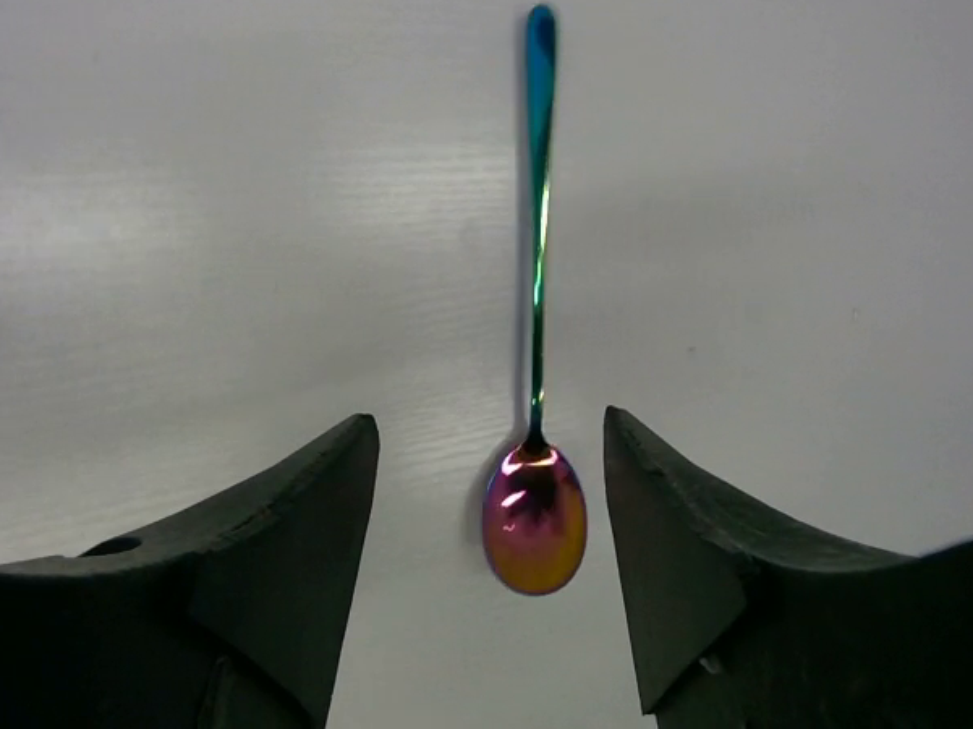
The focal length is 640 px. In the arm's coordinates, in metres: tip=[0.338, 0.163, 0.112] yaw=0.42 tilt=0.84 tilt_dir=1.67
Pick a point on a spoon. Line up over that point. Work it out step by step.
Spoon: pixel (535, 511)
Going straight down, the gripper lands at: (414, 378)
Error right in the picture ≈ 0.043 m
Error up in the picture ≈ -0.052 m
Picture right, in the arm's axes = (cos(yaw), sin(yaw)) = (cos(0.42), sin(0.42)) = (0.913, 0.408)
Picture up, in the arm's axes = (-sin(yaw), cos(yaw)) = (-0.408, 0.913)
Move = error right × picture right + error up × picture up = 0.043 × (0.913, 0.408) + (-0.052) × (-0.408, 0.913) = (0.060, -0.030) m
New position = tip + move = (0.338, 0.163) + (0.060, -0.030) = (0.398, 0.133) m
Length of the move = √(0.060² + (-0.030)²) = 0.067 m
Already lined up (within 0.02 m)? 0.067 ≥ 0.02, so no
